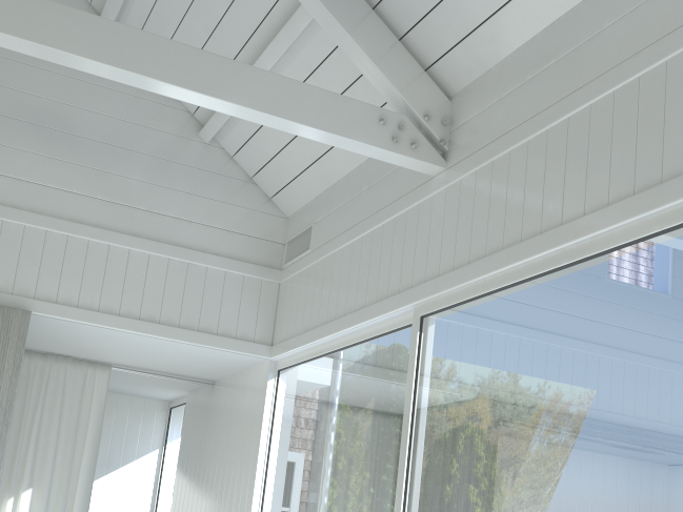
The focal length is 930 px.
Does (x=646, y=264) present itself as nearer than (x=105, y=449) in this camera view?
Yes

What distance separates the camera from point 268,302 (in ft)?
21.8

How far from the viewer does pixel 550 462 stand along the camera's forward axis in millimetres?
3436

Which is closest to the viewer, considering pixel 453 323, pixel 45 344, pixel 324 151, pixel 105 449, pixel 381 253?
pixel 453 323

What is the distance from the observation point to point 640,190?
3.31m

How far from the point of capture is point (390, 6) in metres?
4.70

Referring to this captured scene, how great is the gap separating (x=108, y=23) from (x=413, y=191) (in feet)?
5.75

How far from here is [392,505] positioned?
4574 millimetres

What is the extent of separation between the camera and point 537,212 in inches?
153

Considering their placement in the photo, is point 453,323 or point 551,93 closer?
point 551,93

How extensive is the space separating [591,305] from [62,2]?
180 inches

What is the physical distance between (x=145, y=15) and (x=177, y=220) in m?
1.34

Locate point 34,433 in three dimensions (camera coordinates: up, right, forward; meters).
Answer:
(-1.35, -2.34, 6.99)

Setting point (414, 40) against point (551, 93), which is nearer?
point (551, 93)

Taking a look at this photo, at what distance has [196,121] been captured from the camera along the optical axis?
673 centimetres

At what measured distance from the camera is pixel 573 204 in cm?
366

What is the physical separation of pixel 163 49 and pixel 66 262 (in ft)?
7.69

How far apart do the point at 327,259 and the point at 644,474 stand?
3.24 meters

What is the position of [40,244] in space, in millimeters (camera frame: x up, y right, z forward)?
(69, -1947, 6066)

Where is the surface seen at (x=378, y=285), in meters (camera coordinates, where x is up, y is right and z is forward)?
(-0.17, 0.20, 5.15)

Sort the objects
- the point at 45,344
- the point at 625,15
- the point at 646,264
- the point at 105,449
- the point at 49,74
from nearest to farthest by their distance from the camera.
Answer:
the point at 646,264 → the point at 625,15 → the point at 49,74 → the point at 45,344 → the point at 105,449

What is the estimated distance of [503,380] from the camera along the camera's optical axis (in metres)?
3.86

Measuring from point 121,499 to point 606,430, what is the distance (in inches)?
262
